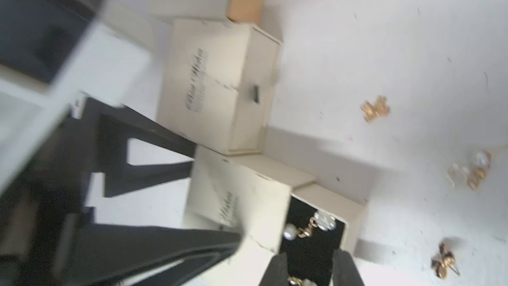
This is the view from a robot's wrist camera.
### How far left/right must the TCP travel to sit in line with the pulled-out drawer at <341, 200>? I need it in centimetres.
3 centimetres to the right

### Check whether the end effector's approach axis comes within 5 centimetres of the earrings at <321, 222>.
Yes

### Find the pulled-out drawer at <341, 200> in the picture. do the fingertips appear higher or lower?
Lower

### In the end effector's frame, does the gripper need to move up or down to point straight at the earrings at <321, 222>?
Down

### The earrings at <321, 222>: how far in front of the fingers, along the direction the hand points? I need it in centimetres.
5 centimetres

